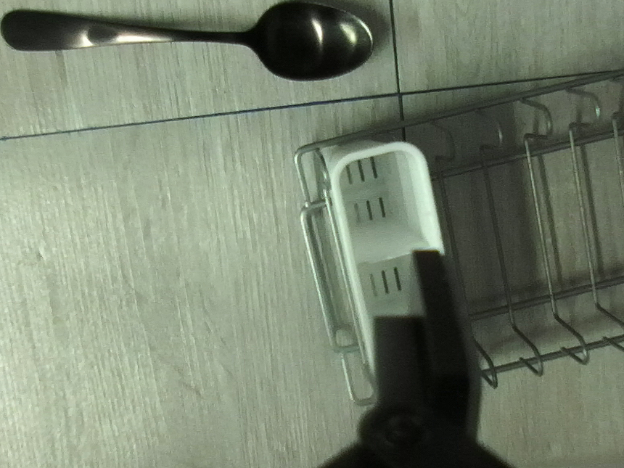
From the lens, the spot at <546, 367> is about 0.48 m away.
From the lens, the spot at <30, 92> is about 0.43 m away.
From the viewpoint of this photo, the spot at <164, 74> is 0.44 m away.
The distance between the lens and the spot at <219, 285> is 0.46 m.
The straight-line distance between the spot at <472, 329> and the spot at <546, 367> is 0.06 m.
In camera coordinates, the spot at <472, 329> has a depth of 0.47 m.
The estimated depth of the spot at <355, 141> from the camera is 0.45 m.
